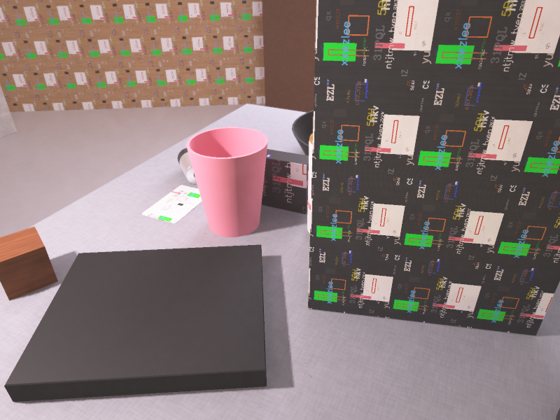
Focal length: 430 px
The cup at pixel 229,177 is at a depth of 450 mm.
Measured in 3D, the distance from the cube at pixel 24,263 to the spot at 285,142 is 453 mm.
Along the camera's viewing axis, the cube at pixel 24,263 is 411 mm out.
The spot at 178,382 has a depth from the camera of 322 mm.
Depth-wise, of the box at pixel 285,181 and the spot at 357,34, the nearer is the spot at 357,34.
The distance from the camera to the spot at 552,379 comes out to 334 mm.
